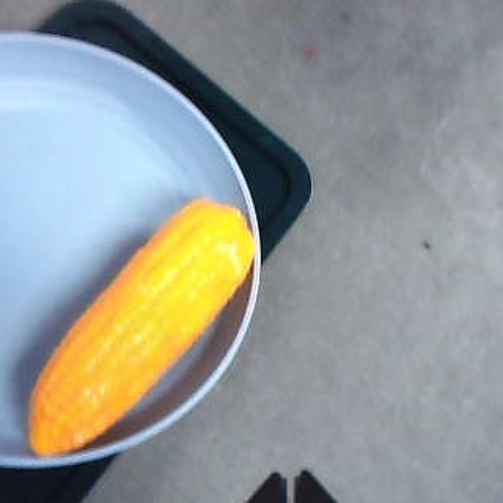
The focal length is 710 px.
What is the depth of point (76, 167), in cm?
36.7
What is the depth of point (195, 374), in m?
0.338
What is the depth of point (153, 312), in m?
0.308
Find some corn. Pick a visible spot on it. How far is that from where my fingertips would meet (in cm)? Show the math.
Where the fingertips would meet: at (297, 491), depth ≈ 12.3 cm
Corn: at (176, 283), depth ≈ 31.4 cm
Forward = object depth - fingertip depth = 31.4 - 12.3 = 19.1 cm
Right of the fingertips ≈ -5.2 cm
Down from the fingertips ≈ -4.6 cm
Distance = sqrt(forward^2 + right^2 + down^2) = sqrt(19.1^2 + (-5.2)^2 + (-4.6)^2) = 20.3 cm
